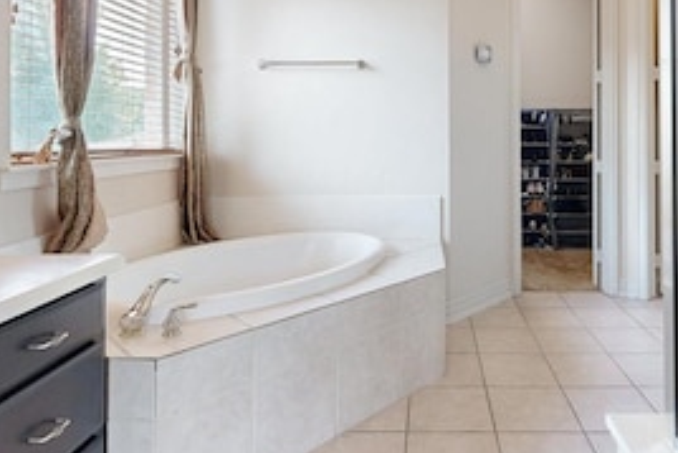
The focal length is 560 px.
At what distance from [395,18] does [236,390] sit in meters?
2.07

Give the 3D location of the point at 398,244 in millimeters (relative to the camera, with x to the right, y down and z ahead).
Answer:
(361, 61, 3086)

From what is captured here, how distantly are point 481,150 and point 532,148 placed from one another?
2.10 meters

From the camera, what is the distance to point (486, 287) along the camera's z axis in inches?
136

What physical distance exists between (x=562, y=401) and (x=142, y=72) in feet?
8.04

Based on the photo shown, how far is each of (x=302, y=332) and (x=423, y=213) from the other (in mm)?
1330

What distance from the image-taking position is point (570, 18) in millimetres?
4857

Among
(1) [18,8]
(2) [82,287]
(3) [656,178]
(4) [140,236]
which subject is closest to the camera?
(2) [82,287]

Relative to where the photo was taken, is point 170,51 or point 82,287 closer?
point 82,287

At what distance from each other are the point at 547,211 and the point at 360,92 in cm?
289

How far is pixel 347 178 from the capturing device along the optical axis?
3.17 metres

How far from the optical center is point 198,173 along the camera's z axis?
10.1 ft

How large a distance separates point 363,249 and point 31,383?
1.67m

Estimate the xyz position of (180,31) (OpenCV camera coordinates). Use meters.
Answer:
(-0.80, -1.06, 2.96)

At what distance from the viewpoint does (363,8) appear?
117 inches

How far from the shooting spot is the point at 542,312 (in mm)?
3374

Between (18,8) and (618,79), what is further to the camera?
(618,79)

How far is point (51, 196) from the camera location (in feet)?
7.03

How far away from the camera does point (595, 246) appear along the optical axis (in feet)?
12.2

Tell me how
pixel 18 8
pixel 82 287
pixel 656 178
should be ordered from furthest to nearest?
1. pixel 656 178
2. pixel 18 8
3. pixel 82 287

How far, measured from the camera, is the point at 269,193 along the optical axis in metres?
3.24

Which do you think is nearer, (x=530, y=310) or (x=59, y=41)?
(x=59, y=41)

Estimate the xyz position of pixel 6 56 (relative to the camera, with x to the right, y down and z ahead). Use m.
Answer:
(-1.02, -0.56, 1.87)
